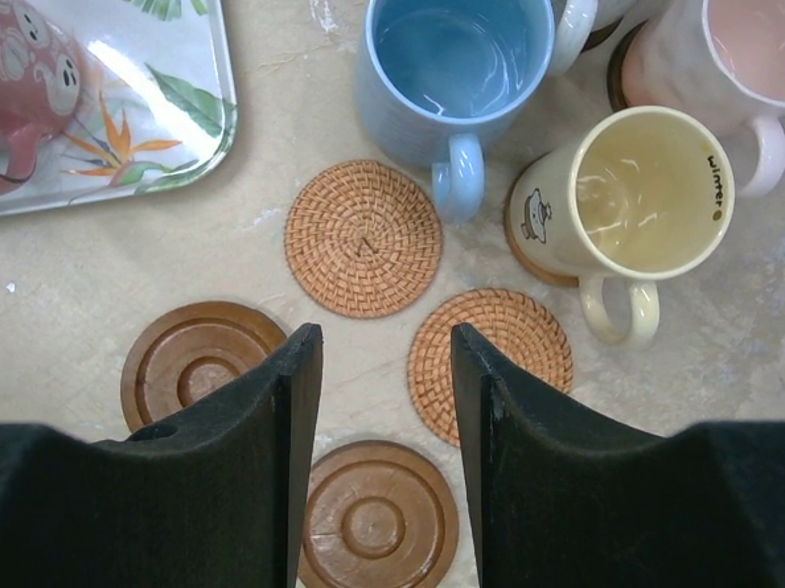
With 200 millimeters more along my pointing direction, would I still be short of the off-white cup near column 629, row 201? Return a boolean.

false

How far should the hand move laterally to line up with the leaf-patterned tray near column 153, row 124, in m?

Roughly 0.146 meters left.

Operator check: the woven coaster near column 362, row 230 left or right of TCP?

Left!

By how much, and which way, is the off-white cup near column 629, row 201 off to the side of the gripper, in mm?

My estimate is 151 millimeters right.

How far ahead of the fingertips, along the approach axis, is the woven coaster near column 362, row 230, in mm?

Something like 147 millimeters.

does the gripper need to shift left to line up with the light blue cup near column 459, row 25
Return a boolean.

false

